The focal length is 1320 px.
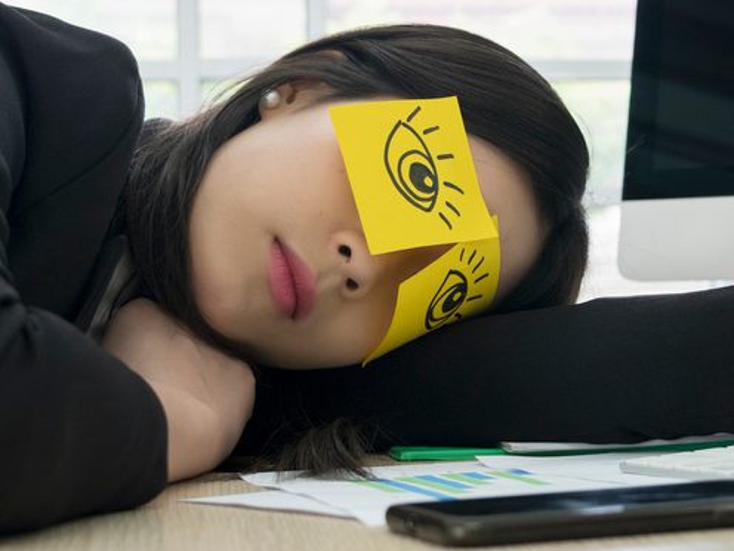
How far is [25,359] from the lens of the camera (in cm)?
56

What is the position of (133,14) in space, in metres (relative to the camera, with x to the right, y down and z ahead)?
(-0.68, -0.76, 3.81)

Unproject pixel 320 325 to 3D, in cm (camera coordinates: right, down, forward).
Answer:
(-3, 3, 88)

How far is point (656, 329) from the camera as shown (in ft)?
2.90

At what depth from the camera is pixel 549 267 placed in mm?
999

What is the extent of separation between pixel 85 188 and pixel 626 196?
57 centimetres

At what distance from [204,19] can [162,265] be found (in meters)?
2.99

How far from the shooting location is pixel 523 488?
2.28ft

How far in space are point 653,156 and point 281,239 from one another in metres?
0.49

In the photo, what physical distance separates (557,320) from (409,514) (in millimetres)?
389

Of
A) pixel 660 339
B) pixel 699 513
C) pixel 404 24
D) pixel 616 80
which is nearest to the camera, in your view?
pixel 699 513

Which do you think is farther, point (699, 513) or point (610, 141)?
point (610, 141)

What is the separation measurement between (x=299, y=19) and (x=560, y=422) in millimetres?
3182

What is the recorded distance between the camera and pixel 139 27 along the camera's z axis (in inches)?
150

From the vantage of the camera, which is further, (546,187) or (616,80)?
(616,80)

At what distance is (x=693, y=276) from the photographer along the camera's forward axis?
1.26 meters

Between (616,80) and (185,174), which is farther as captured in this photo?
(616,80)

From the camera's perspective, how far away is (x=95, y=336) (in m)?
0.91

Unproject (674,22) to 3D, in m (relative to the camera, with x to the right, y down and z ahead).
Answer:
(0.29, -0.24, 1.22)

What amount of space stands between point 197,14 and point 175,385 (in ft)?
10.1

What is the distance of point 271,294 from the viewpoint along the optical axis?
2.85ft

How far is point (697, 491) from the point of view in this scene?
0.60 meters

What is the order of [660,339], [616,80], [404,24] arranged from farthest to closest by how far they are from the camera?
1. [616,80]
2. [404,24]
3. [660,339]
